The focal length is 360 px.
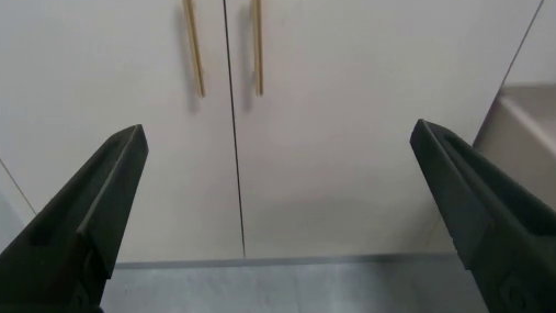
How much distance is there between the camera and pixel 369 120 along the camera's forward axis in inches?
22.40

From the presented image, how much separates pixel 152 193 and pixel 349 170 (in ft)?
1.148

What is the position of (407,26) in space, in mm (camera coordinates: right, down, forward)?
(166, -168, 470)

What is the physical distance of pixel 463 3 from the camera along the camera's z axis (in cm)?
45.8

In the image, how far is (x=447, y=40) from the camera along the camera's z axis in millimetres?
490

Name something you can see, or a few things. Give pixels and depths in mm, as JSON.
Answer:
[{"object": "doors", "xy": [233, 113], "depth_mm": 532}]

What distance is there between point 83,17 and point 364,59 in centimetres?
36.3

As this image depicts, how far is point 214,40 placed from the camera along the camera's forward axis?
45.0 centimetres

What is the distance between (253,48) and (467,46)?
0.292 m

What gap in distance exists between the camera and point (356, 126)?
575 millimetres

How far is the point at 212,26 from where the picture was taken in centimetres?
43.7

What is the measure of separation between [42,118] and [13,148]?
8.6 centimetres

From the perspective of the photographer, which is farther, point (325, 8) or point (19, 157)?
point (19, 157)

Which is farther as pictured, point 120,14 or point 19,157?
point 19,157

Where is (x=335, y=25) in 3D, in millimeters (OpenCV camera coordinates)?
(72, -166, 457)

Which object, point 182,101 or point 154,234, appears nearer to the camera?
point 182,101

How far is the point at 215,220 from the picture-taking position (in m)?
0.692

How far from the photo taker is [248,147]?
580 millimetres
